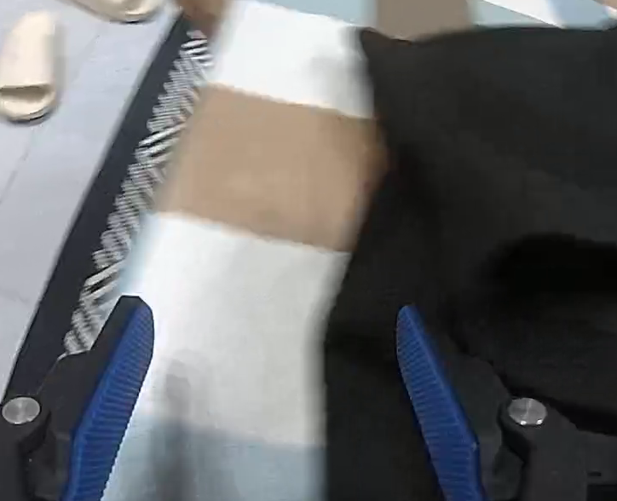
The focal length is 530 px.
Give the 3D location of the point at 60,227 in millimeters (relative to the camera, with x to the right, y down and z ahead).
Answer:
(-353, -24, 692)

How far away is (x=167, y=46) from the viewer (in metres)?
0.905

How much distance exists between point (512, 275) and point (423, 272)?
0.034 meters

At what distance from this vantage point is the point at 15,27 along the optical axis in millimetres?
809

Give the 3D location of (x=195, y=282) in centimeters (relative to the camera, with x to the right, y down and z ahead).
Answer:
(-3.7, 1.1, 17.2)

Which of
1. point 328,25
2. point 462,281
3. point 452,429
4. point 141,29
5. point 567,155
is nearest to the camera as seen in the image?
point 452,429

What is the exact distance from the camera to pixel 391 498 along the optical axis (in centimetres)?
13.7

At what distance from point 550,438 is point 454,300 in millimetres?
96

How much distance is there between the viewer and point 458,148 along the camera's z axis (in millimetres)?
195

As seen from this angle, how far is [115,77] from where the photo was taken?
0.846 m

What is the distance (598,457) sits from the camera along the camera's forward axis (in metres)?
0.073

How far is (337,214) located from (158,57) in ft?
2.686

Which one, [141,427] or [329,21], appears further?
[329,21]

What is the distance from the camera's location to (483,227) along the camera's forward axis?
0.176 meters

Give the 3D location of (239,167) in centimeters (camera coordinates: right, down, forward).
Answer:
(-2.6, -3.1, 19.7)

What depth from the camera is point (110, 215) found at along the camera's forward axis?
71.5 cm

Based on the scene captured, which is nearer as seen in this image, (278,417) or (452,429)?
(452,429)

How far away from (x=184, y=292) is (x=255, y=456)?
5.8 centimetres

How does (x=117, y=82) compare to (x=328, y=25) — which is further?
(x=117, y=82)

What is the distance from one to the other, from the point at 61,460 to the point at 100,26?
102.1cm

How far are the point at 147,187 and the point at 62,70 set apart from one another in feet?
1.036

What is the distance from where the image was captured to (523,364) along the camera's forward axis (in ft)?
0.545

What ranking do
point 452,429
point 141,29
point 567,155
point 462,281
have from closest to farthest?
point 452,429 → point 462,281 → point 567,155 → point 141,29
